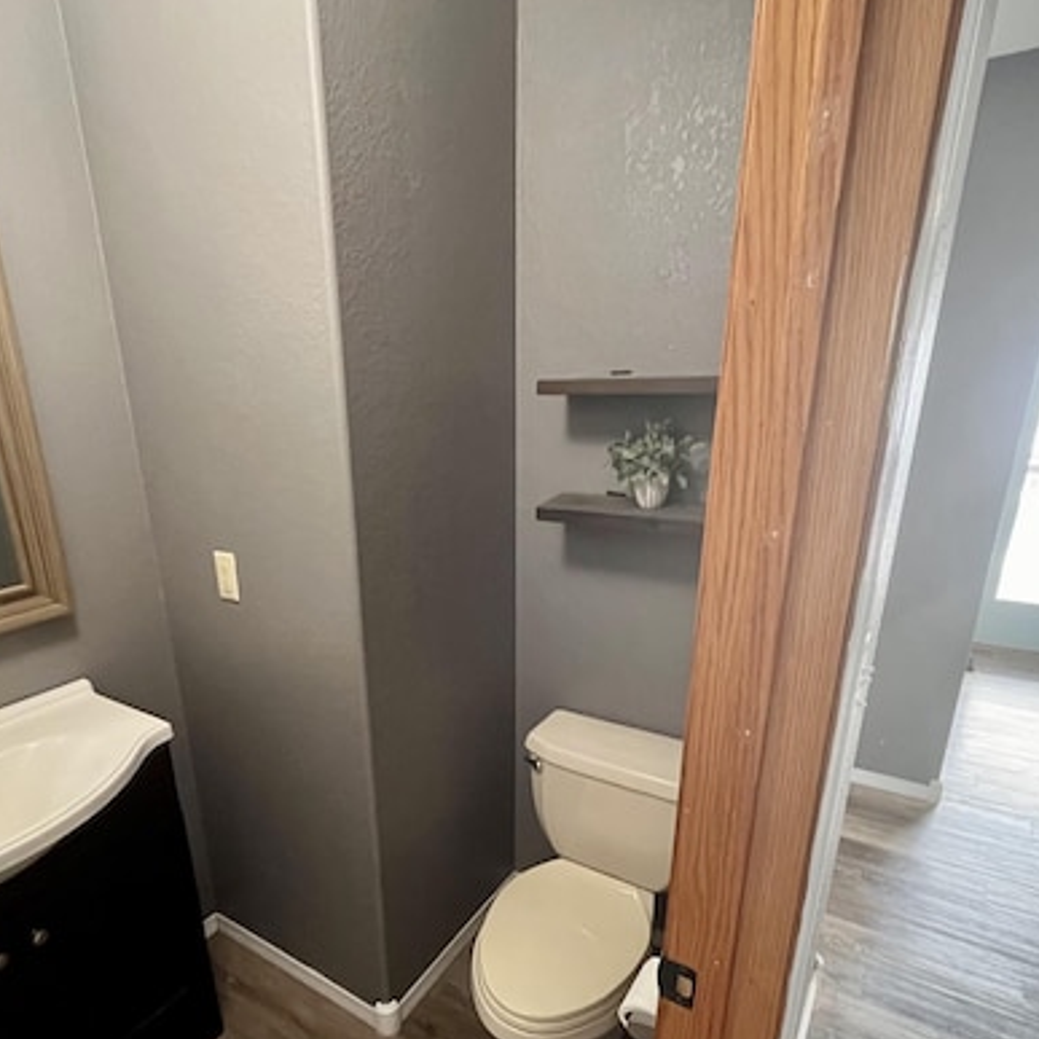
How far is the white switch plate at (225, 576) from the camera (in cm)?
151.1
